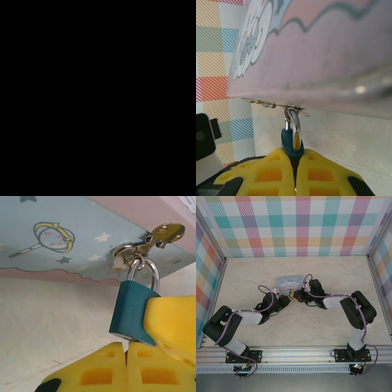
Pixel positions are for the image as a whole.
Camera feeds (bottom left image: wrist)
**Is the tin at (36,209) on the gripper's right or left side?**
Left.

